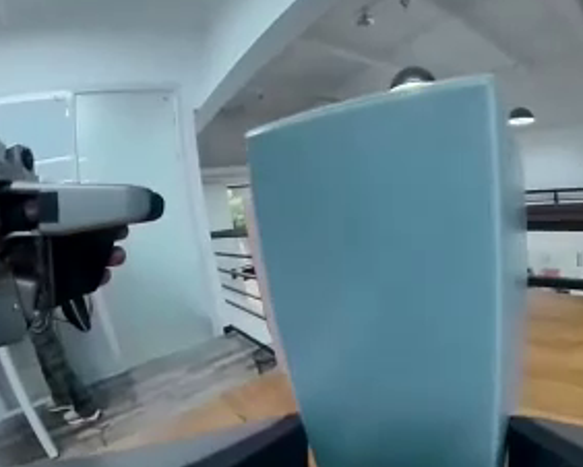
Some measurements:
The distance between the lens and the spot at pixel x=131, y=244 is 2.80 m.
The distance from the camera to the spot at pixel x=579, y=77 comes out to 3.87 m.
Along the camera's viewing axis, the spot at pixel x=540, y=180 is 5.08 m out.
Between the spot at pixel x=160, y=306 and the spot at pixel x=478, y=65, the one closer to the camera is the spot at pixel x=160, y=306.
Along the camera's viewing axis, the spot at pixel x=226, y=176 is 6.03 m out.
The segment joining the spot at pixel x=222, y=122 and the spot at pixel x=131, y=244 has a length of 3.72 m.
